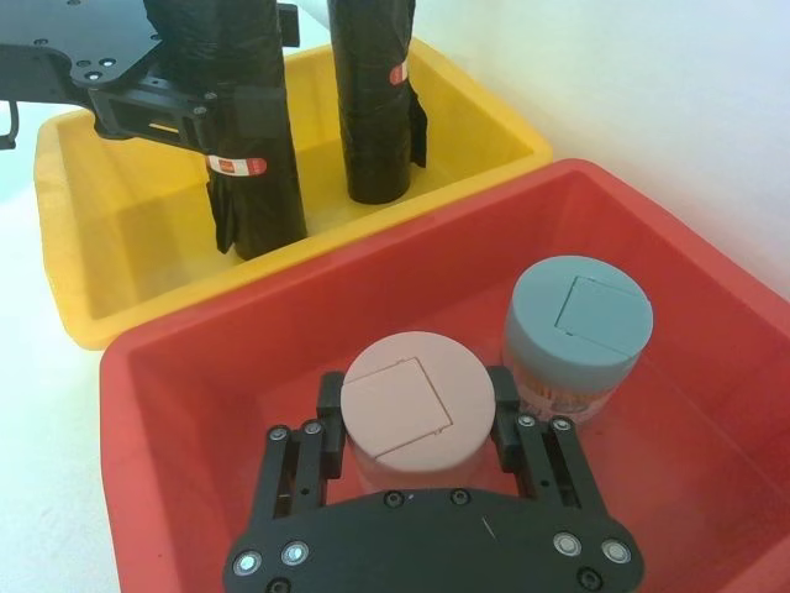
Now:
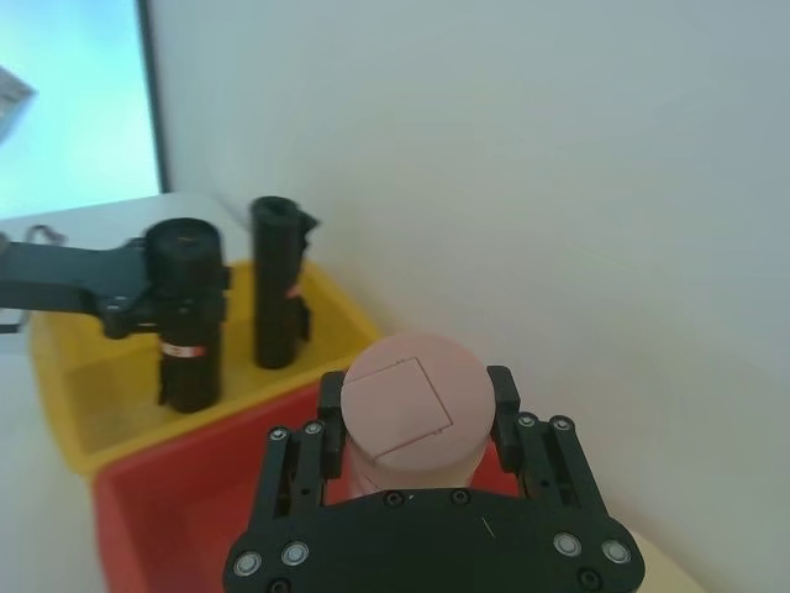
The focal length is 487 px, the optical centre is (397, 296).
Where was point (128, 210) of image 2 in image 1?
hidden
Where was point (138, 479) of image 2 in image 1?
[173, 357]
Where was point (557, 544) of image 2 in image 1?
on the gripper
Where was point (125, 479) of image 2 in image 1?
[151, 357]
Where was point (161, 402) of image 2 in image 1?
[220, 247]
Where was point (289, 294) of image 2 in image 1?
[390, 77]
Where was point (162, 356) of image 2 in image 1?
[208, 175]
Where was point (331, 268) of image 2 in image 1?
[450, 59]
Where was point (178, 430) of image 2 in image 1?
[222, 287]
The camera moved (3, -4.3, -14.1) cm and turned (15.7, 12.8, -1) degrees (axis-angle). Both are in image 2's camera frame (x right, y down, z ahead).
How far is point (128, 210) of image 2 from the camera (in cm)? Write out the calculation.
Same point in image 1: hidden, so can't triangulate
Estimated depth ≈ 64.1 cm
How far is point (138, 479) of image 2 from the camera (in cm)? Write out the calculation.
Same point in image 1: (173, 357)
Lens distortion: small
Without the rotation = (173, 357) rotated by (-15.7, -12.8, 1) degrees = (-7, 517)
Disparity in x = -7 − 138 = -145 px
Pixels from centre = -7 − 397 = -404 px
Depth = (focal length × move right − pixels from centre × move ahead) / disparity = (487 × 3 − (-404) × (-14.1)) / (-145) = (1461 − 5696.4) / (-145) = -4235.4 / (-145) = 29.2 cm
